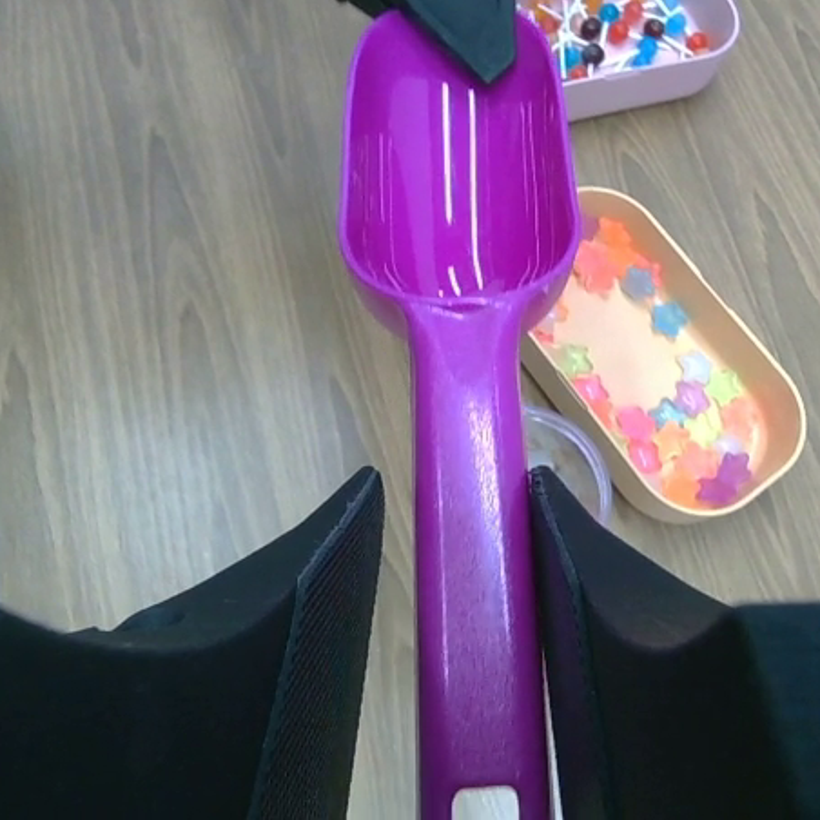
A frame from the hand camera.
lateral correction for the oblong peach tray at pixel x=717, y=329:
right
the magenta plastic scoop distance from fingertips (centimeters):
8.8
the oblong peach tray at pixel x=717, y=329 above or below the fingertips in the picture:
above
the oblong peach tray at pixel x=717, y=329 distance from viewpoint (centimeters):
39.8
